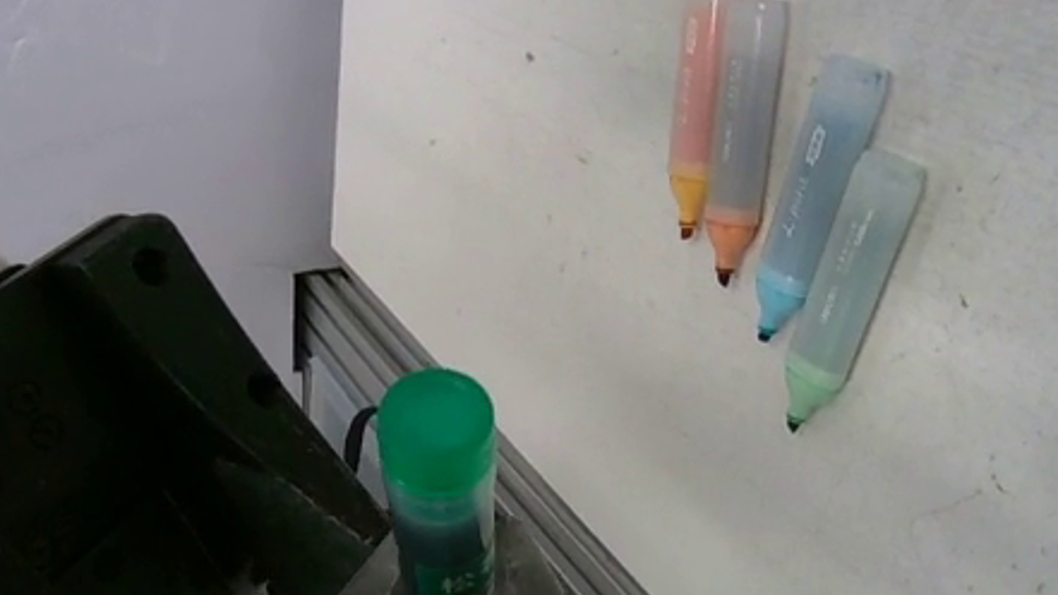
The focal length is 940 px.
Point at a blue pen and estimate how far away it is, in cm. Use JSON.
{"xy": [852, 85], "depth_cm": 29.8}
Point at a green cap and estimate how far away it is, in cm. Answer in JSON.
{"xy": [437, 442], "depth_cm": 8.6}
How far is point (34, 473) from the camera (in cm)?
17.4
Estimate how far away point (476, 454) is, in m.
0.09
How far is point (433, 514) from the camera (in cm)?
9.2
